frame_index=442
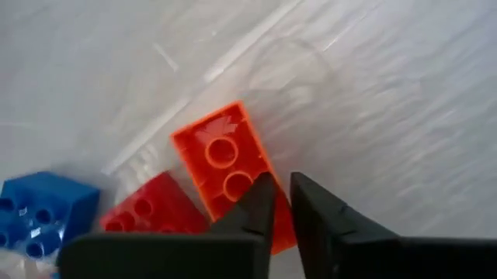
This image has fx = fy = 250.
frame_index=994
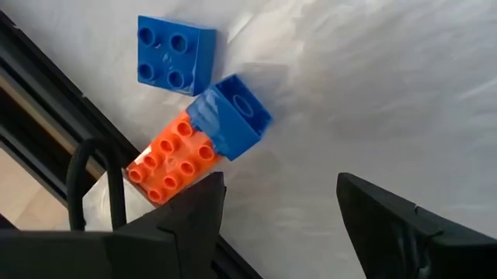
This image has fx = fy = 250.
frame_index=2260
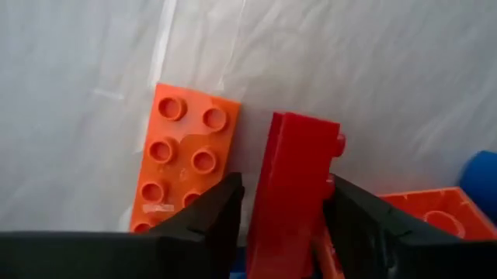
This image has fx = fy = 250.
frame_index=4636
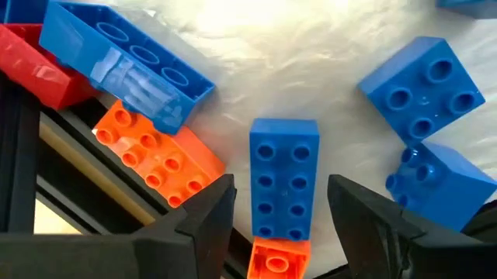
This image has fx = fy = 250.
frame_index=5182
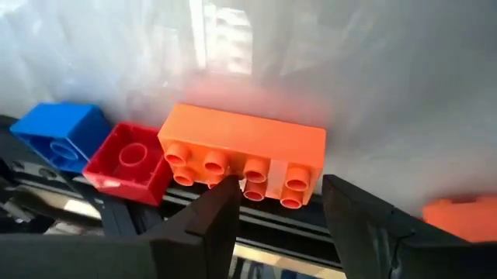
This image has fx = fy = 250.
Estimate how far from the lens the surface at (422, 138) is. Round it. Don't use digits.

nine centimetres

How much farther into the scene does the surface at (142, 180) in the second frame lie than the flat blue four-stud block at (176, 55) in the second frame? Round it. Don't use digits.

three centimetres

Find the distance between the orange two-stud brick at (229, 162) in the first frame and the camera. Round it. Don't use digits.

ten centimetres

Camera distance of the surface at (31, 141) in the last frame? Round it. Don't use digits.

eleven centimetres

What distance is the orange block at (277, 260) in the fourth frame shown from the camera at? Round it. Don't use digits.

fourteen centimetres

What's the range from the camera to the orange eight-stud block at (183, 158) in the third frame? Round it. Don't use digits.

ten centimetres

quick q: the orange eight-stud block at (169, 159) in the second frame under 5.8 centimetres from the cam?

nope

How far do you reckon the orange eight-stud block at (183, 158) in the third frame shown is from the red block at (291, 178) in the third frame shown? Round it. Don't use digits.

four centimetres

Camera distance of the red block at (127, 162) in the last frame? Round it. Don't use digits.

eleven centimetres

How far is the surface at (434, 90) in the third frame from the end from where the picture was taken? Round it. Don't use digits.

eleven centimetres

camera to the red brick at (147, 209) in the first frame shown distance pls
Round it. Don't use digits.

ten centimetres

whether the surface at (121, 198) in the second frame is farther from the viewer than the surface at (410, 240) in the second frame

yep

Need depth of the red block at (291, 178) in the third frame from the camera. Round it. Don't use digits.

eight centimetres

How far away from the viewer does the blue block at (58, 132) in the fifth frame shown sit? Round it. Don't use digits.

ten centimetres

